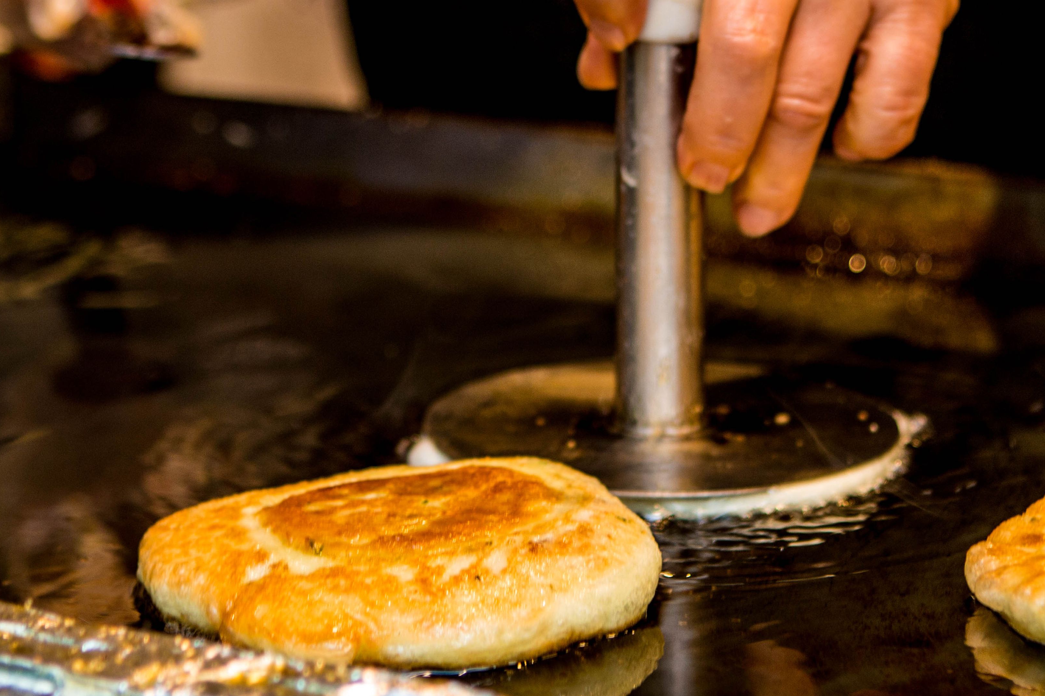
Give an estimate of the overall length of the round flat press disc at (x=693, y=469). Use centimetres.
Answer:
11.3 centimeters.
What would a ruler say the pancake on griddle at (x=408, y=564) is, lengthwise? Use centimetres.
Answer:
11.0 centimeters.
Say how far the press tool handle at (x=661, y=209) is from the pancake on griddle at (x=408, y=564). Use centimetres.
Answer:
11.6 centimeters.
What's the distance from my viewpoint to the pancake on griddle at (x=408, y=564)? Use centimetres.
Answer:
59.8 centimeters.
